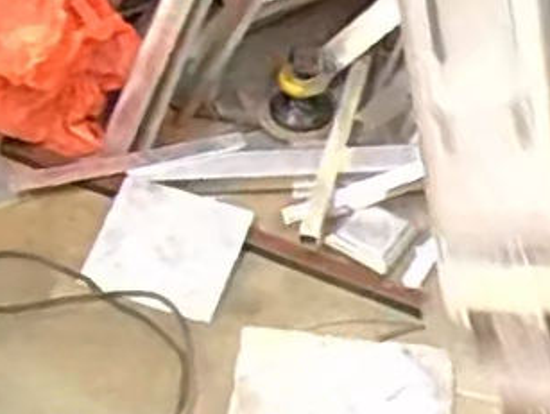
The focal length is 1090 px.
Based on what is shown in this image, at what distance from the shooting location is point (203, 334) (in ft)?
4.622

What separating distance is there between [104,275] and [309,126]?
37.2 centimetres

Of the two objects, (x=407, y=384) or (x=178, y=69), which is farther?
(x=178, y=69)

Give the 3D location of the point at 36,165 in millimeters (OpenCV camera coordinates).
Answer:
(-334, -57, 1556)

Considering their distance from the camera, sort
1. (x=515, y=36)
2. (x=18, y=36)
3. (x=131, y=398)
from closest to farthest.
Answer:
(x=515, y=36)
(x=131, y=398)
(x=18, y=36)

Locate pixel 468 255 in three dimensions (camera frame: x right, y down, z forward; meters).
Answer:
(0.034, 0.008, 0.188)

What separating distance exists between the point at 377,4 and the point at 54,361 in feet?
2.372

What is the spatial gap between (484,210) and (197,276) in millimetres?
1299

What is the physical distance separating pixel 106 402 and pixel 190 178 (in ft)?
1.204

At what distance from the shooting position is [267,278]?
146.8 centimetres

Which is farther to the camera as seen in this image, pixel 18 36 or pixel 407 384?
pixel 18 36

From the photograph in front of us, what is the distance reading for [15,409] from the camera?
4.181 ft

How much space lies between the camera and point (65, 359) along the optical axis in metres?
1.363

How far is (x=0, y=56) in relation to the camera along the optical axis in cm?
146.9

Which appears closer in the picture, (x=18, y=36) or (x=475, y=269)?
(x=475, y=269)

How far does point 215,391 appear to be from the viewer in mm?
1350

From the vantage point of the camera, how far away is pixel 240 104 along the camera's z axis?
5.484 feet

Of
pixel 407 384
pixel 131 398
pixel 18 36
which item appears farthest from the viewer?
pixel 18 36

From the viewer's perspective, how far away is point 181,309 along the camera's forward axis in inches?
57.05

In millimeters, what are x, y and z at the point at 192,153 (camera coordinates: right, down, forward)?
(-117, -76, 1567)

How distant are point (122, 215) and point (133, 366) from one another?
233 millimetres

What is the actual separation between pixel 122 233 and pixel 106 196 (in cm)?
6.8

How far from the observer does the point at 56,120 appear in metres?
1.535
